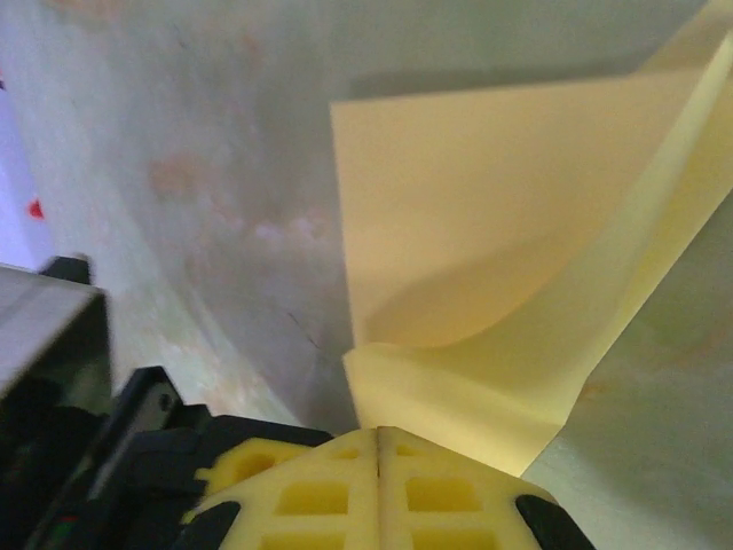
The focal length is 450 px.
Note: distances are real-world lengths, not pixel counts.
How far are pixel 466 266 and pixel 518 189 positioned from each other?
0.82 inches

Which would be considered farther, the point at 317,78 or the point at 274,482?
the point at 317,78

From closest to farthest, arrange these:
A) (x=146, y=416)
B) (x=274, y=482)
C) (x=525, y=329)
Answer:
1. (x=274, y=482)
2. (x=525, y=329)
3. (x=146, y=416)

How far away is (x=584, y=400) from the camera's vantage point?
0.09m

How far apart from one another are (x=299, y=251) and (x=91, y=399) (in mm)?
70

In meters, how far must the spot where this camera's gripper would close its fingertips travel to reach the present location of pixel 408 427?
0.03

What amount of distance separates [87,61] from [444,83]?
0.26 metres

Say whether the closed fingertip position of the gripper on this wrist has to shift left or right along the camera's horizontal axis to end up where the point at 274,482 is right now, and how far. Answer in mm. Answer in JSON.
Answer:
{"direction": "left", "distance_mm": 17}

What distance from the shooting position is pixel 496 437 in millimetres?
99

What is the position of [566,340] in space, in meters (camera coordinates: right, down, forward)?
(0.038, 0.012, 0.085)

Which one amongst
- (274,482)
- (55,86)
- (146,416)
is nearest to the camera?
(274,482)

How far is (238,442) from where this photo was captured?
0.13 meters

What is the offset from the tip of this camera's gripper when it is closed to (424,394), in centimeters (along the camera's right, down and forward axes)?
(1.2, -0.7, 1.7)

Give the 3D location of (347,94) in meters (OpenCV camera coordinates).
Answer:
(-0.006, -0.045, 0.111)

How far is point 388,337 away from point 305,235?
0.04 metres

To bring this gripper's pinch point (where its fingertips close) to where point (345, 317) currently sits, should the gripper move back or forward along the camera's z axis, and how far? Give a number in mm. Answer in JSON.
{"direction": "forward", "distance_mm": 43}

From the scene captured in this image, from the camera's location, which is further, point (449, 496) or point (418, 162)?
point (418, 162)

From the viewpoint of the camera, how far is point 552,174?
0.08 metres

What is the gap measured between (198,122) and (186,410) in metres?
0.11

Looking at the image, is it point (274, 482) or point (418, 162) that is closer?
point (274, 482)

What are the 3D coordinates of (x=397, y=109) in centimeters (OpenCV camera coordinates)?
(0.6, -3.8, 10.1)

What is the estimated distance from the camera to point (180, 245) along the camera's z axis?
0.731 ft

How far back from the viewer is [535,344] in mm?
90

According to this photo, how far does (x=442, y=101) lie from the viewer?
92 millimetres

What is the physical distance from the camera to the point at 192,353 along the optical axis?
0.25 m

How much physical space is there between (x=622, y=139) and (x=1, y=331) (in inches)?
4.24

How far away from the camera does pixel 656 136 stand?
66 millimetres
